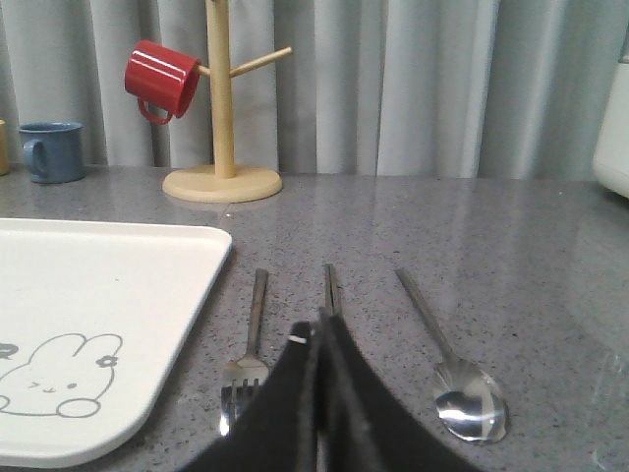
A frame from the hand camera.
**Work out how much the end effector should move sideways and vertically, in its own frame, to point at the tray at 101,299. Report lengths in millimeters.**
151 left / 98 down

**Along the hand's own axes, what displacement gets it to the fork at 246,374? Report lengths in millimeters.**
40 left / 99 down / 122 forward

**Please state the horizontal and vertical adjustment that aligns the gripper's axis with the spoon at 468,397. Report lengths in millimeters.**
78 right / 104 down

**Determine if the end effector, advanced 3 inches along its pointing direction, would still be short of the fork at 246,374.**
Yes.

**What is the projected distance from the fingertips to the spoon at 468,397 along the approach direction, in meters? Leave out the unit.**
0.110

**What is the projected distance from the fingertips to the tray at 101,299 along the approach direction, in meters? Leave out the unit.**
0.202

